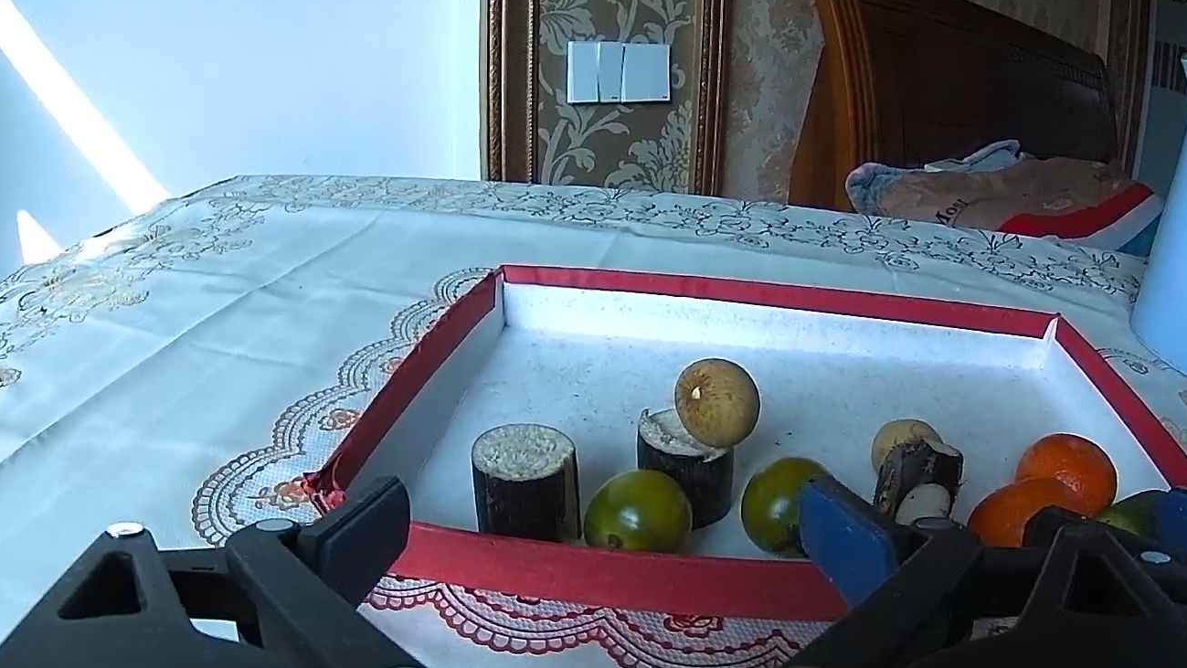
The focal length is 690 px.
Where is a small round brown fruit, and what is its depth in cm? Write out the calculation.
Pixel: (716, 398)
Edge pixels: (716, 358), (716, 448)
Size in the image = 448 - 358 = 90 px
Physical size ≈ 2.9 cm
Depth = focal length × physical size / size in the image = 690 × 2.9 / 90 = 22.2 cm
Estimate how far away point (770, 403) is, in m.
0.304
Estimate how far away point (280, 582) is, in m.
0.076
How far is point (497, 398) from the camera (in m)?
0.302
